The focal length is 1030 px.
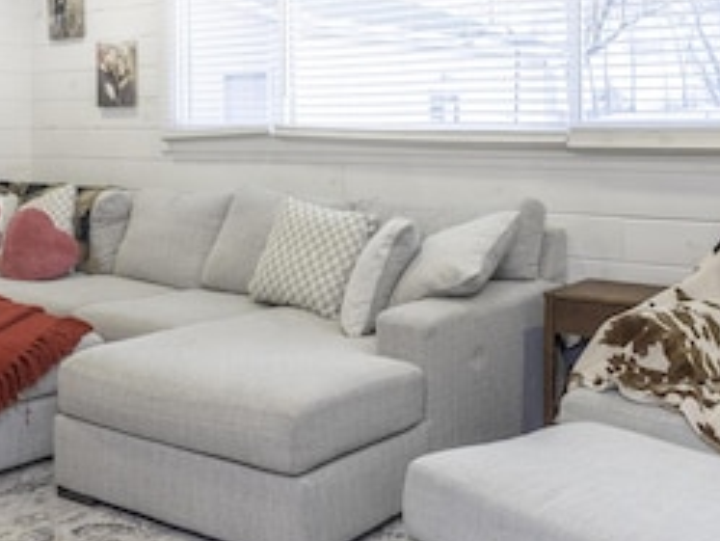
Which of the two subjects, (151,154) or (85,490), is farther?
(151,154)

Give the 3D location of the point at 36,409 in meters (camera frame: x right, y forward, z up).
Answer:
(-1.11, 3.53, -0.47)

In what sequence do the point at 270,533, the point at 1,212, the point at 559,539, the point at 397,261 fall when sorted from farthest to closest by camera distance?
the point at 1,212
the point at 397,261
the point at 270,533
the point at 559,539

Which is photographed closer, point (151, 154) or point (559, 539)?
point (559, 539)

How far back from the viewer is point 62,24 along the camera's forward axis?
18.2 feet

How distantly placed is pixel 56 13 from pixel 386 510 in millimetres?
3720

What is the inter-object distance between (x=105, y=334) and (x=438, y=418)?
132 cm

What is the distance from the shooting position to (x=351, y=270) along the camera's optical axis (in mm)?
3771

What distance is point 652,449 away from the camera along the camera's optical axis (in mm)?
2393

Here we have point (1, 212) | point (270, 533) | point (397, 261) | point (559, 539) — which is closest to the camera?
point (559, 539)

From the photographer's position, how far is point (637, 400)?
275 centimetres

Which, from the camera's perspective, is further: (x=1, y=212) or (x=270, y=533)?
(x=1, y=212)

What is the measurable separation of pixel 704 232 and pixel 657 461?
154 centimetres

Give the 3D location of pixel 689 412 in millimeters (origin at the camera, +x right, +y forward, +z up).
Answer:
(773, 2603, -324)

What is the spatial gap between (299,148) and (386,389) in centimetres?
192

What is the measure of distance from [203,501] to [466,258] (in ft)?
3.81

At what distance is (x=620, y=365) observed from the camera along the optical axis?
2817 mm

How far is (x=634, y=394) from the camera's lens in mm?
2756

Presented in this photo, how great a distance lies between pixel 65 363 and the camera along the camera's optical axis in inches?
128

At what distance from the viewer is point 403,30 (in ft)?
14.1

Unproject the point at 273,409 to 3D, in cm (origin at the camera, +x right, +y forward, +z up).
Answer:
(-23, 277, -36)

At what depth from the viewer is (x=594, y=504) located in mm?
2061

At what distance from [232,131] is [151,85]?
63 centimetres
